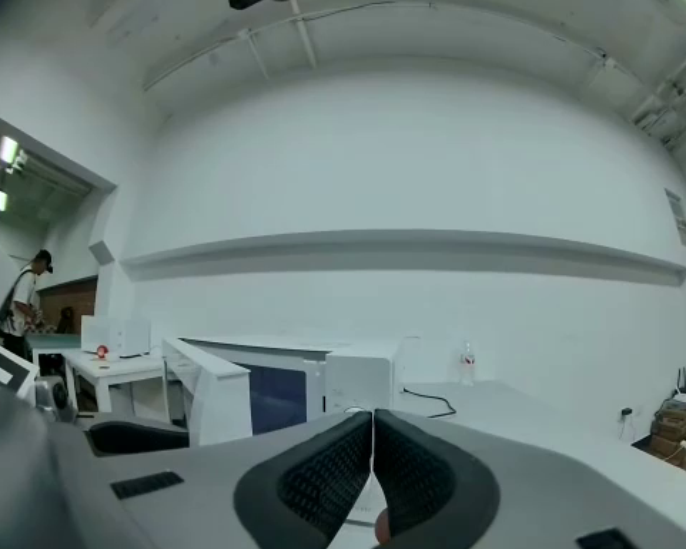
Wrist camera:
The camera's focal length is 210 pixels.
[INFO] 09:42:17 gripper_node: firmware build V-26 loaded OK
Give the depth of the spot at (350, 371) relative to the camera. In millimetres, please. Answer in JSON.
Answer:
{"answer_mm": 229}
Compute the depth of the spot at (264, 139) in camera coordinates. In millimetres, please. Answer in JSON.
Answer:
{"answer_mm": 1288}
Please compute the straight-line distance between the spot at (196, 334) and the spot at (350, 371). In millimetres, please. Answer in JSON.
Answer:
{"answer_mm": 1400}
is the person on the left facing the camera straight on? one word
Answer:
No
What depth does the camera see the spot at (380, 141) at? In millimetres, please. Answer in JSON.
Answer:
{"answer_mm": 1096}
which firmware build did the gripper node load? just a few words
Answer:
Build V-26
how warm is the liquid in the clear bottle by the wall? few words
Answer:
Can't tell from a photo
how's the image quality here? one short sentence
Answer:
It's a wide fisheye view with strong distortion, and the left foreground is blurry.
